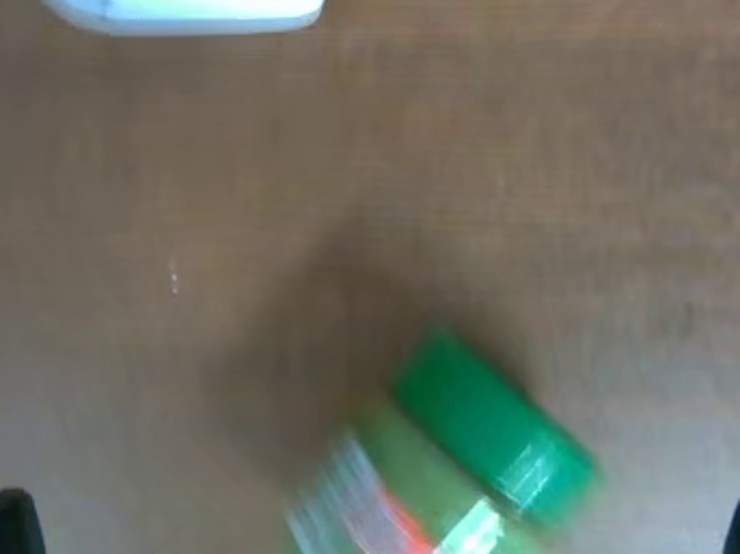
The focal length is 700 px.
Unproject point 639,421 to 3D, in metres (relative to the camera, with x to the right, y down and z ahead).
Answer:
(0.097, 0.052, 0.249)

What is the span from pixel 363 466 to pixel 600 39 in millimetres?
167

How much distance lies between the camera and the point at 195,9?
241mm

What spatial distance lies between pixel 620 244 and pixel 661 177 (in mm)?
28

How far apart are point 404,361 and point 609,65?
0.127 m

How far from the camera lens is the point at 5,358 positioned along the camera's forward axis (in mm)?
257

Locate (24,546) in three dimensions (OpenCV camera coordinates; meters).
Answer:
(-0.046, 0.036, 0.093)

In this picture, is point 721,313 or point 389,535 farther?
point 721,313

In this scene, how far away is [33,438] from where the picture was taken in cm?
25.8

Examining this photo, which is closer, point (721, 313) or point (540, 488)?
point (540, 488)

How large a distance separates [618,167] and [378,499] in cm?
14.0

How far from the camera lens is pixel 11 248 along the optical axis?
0.837 feet

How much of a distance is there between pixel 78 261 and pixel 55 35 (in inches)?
3.22

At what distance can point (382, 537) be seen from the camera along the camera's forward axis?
202 mm

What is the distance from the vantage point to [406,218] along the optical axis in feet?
0.818

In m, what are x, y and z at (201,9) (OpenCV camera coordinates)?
(-0.058, -0.092, 0.241)

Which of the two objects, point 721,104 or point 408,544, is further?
point 721,104

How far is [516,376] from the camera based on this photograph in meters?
0.250

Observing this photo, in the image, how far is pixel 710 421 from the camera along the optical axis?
9.78 inches

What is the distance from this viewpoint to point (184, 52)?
0.250 m

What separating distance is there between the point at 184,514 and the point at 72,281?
3.71 inches
